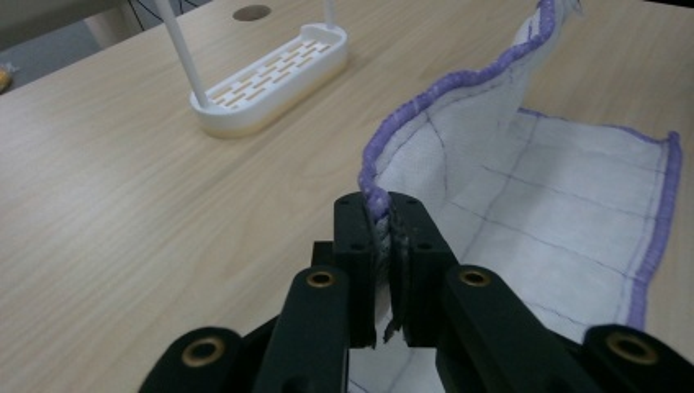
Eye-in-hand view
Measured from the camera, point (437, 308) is 73 mm away.
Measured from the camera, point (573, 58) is 334 mm away.
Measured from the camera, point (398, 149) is 109 mm away.
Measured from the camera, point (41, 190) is 260 mm away.
